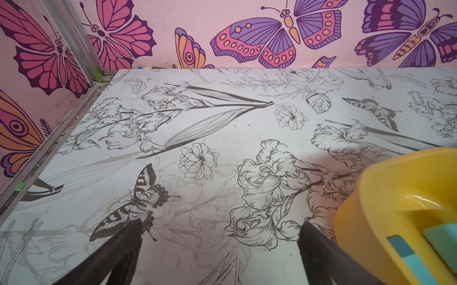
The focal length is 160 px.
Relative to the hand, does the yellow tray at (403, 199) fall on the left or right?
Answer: right
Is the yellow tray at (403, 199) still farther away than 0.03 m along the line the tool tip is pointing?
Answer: Yes
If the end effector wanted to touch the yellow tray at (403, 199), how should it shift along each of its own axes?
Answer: 0.206 m to the right; 0.051 m down; 0.072 m forward
